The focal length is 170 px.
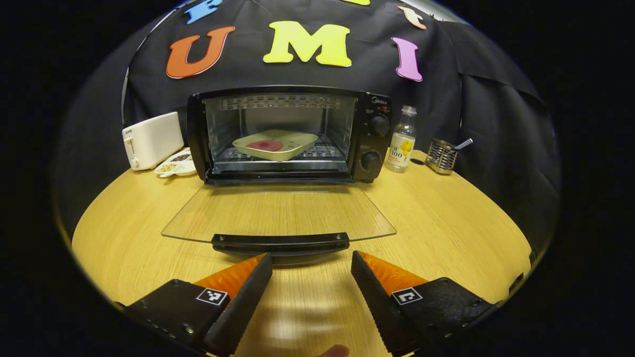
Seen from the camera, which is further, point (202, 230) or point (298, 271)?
point (202, 230)

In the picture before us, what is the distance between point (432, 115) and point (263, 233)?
87.1 cm

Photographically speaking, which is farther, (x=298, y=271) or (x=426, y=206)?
(x=426, y=206)

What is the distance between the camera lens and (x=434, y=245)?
0.614 ft

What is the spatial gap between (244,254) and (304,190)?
0.566 ft

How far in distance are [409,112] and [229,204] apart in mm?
423

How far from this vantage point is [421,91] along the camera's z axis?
583 mm

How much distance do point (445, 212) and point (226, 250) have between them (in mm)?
362

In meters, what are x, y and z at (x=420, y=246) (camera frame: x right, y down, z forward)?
(0.144, 0.105, 0.188)

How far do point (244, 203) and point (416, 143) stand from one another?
0.763 m

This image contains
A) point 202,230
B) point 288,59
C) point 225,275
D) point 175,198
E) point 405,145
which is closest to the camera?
point 225,275

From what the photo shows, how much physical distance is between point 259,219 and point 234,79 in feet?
1.875

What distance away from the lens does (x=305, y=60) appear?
479mm

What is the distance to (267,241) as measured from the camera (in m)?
0.148

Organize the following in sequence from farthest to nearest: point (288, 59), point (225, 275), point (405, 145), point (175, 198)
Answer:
point (288, 59) → point (405, 145) → point (175, 198) → point (225, 275)

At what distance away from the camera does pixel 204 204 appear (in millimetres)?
233

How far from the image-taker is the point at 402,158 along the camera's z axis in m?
0.375

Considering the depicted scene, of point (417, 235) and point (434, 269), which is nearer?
point (434, 269)

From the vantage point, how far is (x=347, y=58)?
495mm

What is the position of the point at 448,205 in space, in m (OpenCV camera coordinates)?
(0.281, 0.061, 0.281)

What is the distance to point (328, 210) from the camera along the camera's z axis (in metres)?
0.253

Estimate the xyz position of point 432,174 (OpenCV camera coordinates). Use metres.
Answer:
(0.335, -0.016, 0.415)

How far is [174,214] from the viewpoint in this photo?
198mm
